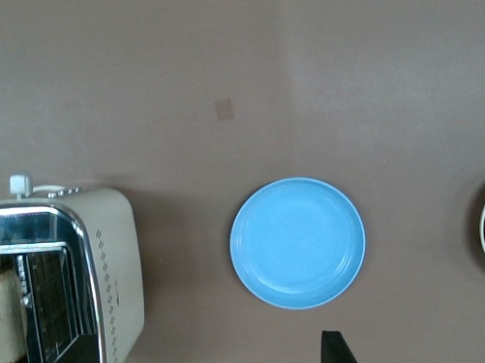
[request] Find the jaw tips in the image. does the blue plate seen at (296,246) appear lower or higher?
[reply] higher
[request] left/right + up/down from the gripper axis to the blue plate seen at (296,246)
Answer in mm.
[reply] 101 mm right, 47 mm down
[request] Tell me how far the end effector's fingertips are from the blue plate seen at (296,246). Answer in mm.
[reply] roughly 418 mm
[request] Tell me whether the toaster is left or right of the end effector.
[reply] left
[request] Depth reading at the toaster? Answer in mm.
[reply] roughly 395 mm
